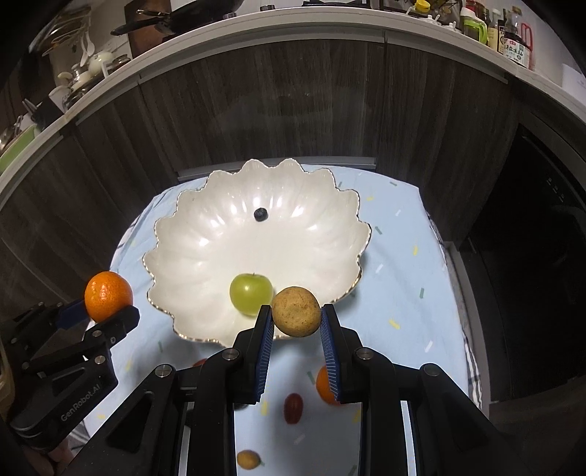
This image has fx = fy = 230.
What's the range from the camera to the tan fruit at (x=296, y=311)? ~10.9 centimetres
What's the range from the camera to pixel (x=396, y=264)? ~28.2 centimetres
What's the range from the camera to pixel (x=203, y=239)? ~33.1 centimetres
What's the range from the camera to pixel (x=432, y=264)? ~27.0 centimetres
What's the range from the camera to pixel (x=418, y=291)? ~25.3 centimetres
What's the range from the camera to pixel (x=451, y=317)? ~22.1 centimetres
